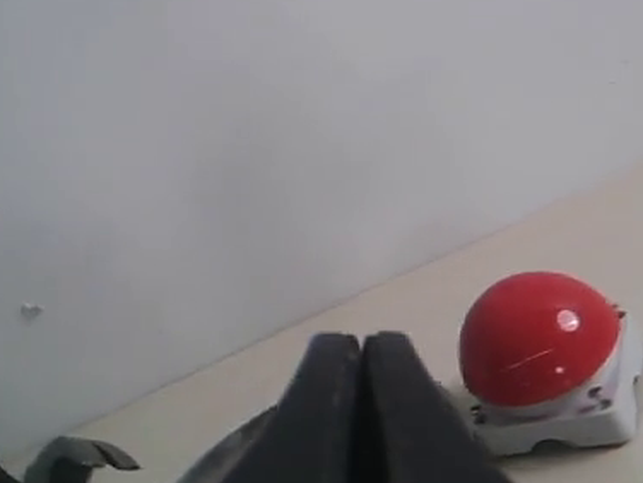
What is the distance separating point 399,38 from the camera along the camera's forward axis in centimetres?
65.3

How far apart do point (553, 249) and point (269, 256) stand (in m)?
0.25

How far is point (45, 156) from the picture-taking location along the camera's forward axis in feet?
2.41

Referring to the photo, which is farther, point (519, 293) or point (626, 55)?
point (626, 55)

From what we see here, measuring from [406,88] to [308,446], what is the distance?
60.7 centimetres

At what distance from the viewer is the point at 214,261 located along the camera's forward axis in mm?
770

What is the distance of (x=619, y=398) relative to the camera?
0.44 m

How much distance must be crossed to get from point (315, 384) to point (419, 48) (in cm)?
58.5

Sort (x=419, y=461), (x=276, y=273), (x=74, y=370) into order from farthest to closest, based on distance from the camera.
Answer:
(x=74, y=370), (x=276, y=273), (x=419, y=461)

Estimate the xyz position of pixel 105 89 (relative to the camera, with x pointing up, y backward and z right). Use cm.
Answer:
(12.5, -69.8, -17.9)

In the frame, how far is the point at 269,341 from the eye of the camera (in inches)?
31.33

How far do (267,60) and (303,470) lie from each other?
0.61m

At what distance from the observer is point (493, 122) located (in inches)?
26.79

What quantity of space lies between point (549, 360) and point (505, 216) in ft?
0.96

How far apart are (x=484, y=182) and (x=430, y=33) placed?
0.455 feet

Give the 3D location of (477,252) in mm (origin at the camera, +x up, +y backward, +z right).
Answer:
(-9, -717, 133)

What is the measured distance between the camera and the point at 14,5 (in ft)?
2.19

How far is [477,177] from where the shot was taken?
706 millimetres

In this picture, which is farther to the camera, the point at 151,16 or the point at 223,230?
the point at 223,230

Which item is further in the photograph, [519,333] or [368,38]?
[368,38]

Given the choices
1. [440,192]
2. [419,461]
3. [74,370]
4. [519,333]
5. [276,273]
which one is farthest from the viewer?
[74,370]

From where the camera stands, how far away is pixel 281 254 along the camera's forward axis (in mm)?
760

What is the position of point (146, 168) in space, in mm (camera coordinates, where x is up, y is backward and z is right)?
(63, -730, -151)
